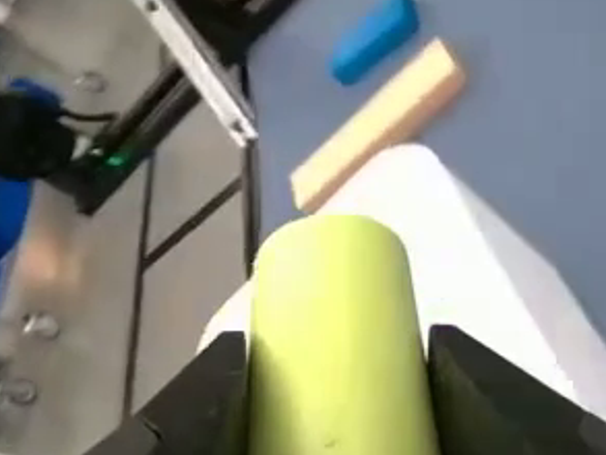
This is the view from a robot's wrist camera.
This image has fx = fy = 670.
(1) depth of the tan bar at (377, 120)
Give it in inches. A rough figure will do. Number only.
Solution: 15
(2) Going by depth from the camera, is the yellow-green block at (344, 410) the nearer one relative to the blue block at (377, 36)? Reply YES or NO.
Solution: YES.
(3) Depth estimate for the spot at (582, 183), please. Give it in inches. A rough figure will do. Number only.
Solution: 11
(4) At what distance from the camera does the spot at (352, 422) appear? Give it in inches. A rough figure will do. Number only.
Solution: 3
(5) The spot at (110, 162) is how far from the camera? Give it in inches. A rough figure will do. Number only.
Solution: 26
